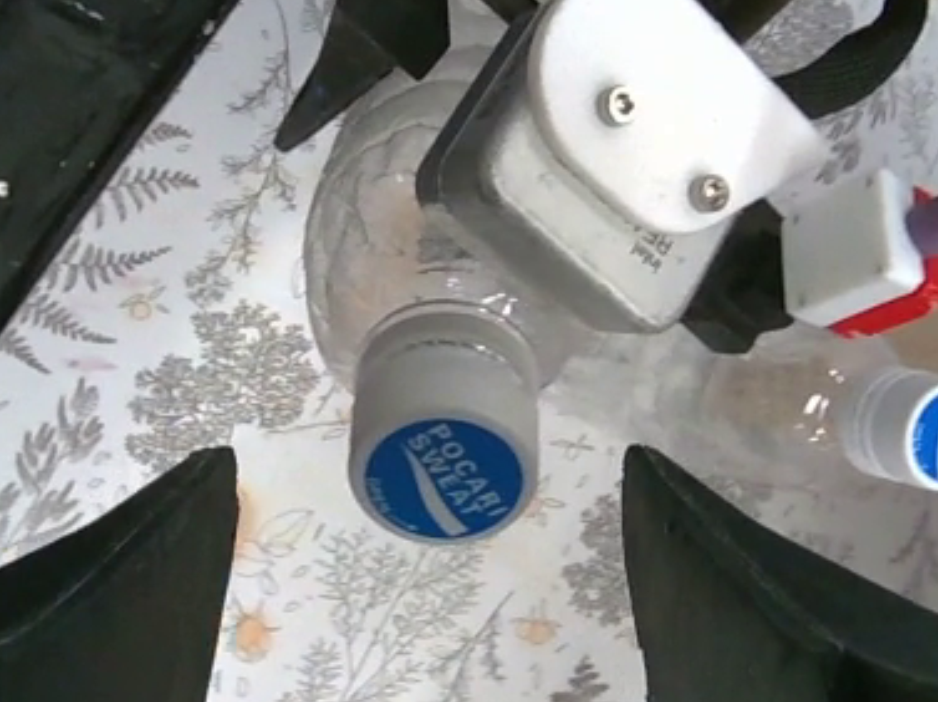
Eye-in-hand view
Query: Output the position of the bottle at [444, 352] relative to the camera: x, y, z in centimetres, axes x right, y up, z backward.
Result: (0.1, -0.1, -16.0)
